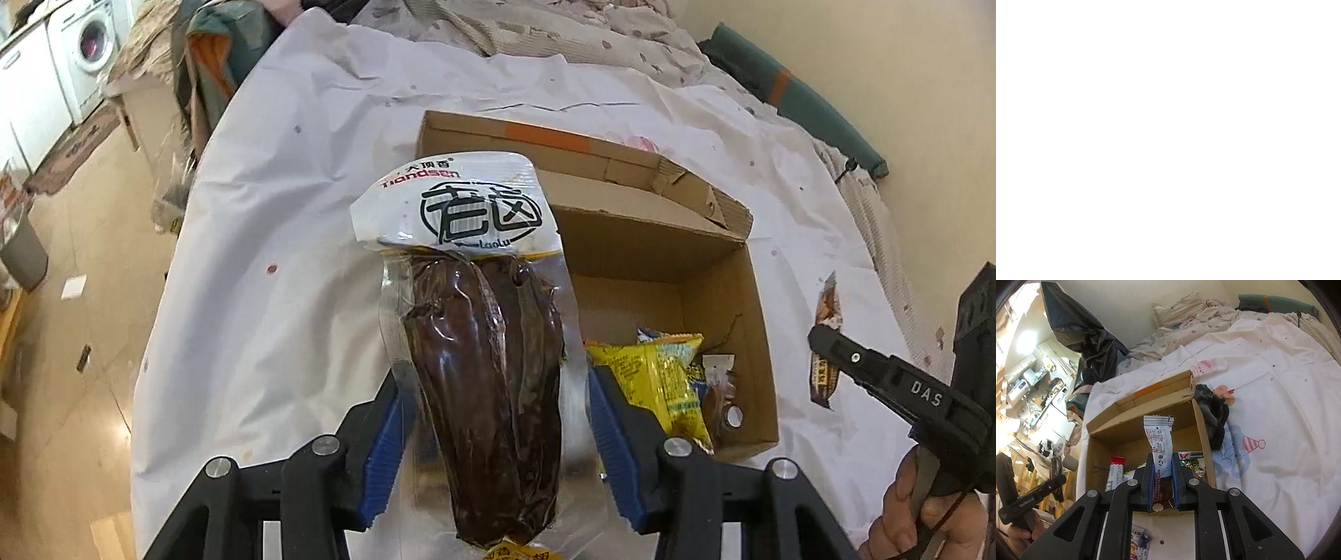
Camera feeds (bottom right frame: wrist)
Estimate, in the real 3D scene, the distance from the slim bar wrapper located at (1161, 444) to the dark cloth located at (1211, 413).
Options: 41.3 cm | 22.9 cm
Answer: 22.9 cm
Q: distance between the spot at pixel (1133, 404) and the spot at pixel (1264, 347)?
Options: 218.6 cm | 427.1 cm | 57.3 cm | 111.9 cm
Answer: 57.3 cm
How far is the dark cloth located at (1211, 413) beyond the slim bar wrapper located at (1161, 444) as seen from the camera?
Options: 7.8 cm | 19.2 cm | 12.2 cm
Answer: 19.2 cm
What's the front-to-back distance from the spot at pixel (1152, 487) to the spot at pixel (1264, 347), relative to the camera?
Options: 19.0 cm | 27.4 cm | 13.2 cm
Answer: 27.4 cm
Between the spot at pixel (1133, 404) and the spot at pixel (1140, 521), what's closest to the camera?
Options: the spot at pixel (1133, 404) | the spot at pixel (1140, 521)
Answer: the spot at pixel (1140, 521)
